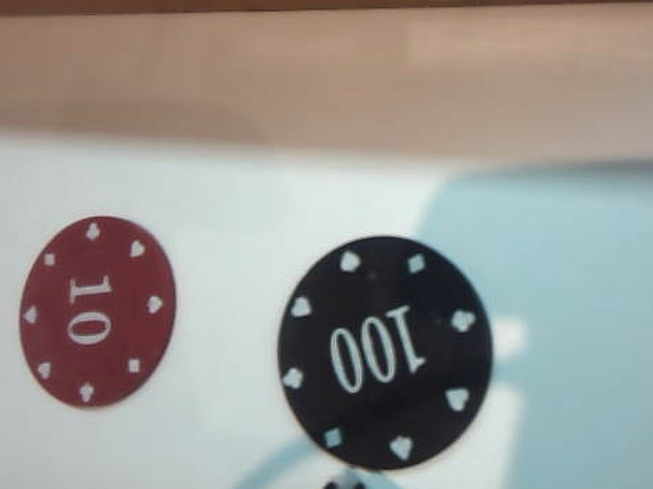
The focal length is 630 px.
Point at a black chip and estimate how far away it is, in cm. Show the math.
Position in the image: (385, 335)
Opposite edges: (305, 275), (461, 431)
Span in pixels = sqrt((461 - 305)^2 + (431 - 275)^2) = 221 px
Actual span: about 3.9 cm
Distance from the camera = focal length * actual span / span in pixels = 630 * 3.9 / 221 = 11.1 cm
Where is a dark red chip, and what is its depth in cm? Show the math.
Position in the image: (97, 307)
Opposite edges: (97, 217), (97, 406)
Span in pixels = 406 - 217 = 189 px
Actual span: about 3.9 cm
Distance from the camera = focal length * actual span / span in pixels = 630 * 3.9 / 189 = 13.0 cm
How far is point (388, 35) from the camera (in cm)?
11.8
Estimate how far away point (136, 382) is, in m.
0.126
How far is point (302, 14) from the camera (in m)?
0.126
